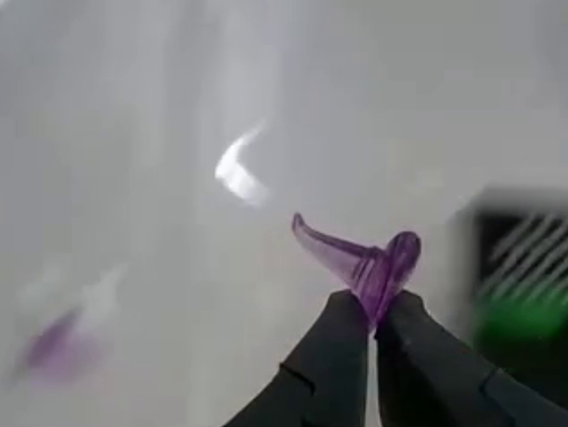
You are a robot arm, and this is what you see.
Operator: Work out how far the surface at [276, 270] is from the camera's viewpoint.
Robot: Roughly 25.2 cm
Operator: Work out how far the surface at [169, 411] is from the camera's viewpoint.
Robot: Roughly 22.4 cm
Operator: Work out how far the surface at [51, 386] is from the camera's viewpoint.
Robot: Roughly 23.2 cm
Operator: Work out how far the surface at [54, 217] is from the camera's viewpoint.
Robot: Roughly 27.2 cm
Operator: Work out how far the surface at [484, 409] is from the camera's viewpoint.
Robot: Roughly 6.3 cm
